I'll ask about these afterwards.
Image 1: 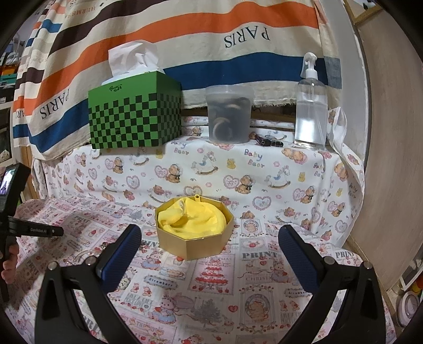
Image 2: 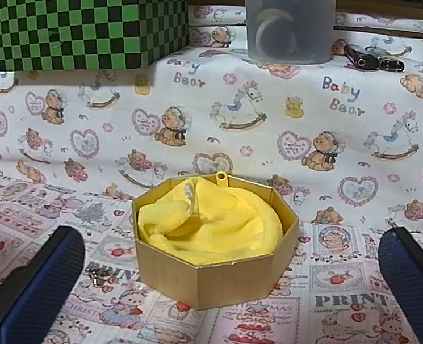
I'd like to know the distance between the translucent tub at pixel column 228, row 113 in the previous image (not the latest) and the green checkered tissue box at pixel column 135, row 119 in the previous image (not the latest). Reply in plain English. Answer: Around 16.2 cm.
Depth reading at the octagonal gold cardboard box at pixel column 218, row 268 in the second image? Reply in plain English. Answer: Looks like 20.9 cm.
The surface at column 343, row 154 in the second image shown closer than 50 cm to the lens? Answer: Yes
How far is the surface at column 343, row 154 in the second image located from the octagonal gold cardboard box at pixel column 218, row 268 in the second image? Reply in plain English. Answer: approx 14.6 cm
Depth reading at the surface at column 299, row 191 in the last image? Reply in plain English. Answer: 30.3 cm from the camera.
